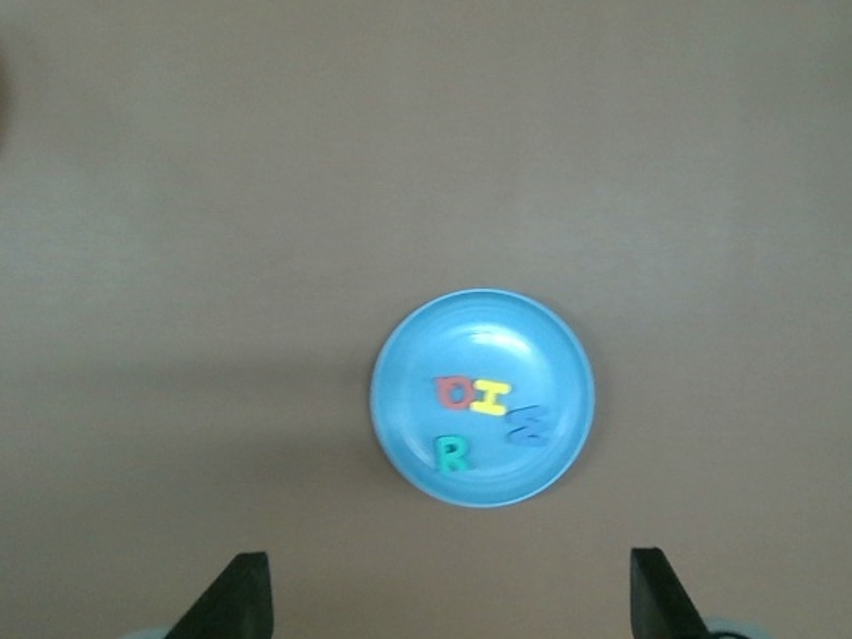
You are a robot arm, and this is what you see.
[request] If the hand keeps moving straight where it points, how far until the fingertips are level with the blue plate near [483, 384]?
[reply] 39.7 centimeters from the fingertips.
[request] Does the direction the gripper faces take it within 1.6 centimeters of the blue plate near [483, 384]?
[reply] Nope
